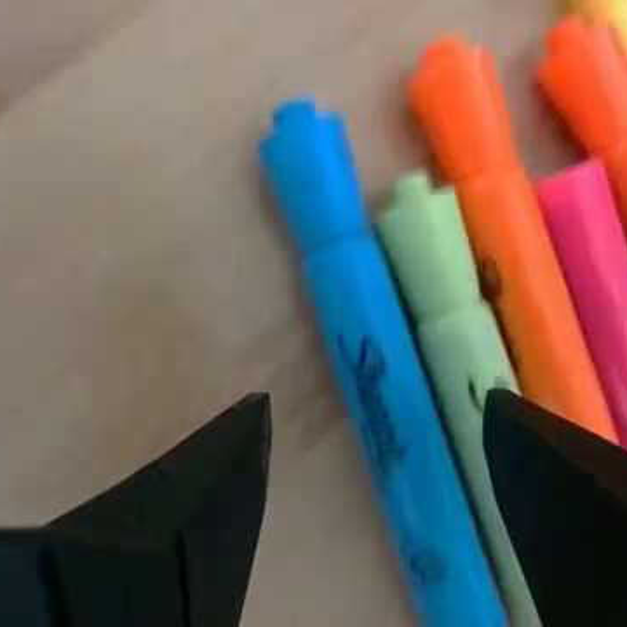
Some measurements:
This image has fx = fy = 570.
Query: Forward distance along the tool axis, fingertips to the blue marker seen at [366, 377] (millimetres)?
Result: 14
